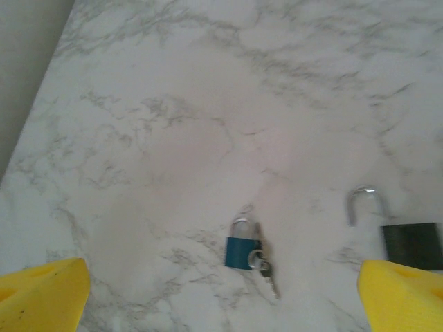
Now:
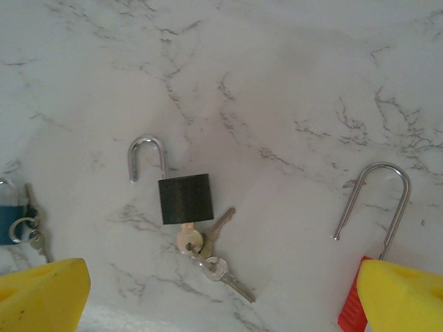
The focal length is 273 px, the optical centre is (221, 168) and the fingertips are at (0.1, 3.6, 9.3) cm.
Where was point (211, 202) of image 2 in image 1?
[441, 251]
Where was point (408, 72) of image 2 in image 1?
out of view
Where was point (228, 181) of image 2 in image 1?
out of view
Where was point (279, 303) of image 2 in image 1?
out of view
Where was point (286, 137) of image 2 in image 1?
out of view
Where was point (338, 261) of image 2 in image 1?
out of view
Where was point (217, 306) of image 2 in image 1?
out of view
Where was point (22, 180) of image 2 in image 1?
[254, 219]
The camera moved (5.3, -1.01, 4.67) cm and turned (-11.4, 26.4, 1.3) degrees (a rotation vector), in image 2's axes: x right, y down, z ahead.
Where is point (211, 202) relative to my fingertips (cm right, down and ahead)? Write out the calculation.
Match in image 1: (441, 251)
Lens distortion: small
Corrected for the turn = (441, 251) rotated by (11.4, -26.4, -1.3) degrees = (278, 180)
Shift in x = 278 − 211 = 67 px
Pixels from centre = 278 − 221 = 57 px
Depth = (focal length × move right − pixels from centre × move ahead) ÷ shift = (273 × 5.3 − 57 × 4.67) ÷ 67 = (1446.9 − 266.19) ÷ 67 = 1180.71 ÷ 67 = 17.6 cm
Right of the camera = (x − centre x) × depth ÷ focal length = (211 − 221) × 17.6 ÷ 273 = -0.6 cm
Down from the camera = (y − centre y) × depth ÷ focal length = (202 − 168) × 17.6 ÷ 273 = 2.2 cm
From the fingertips = (right, down, depth) − fingertips = (-0.6, 2.2, 17.6) − (0.1, 3.6, 9.3) = (-0.7, -1.4, 8.3) cm
Would the fingertips close on that exact spot? no
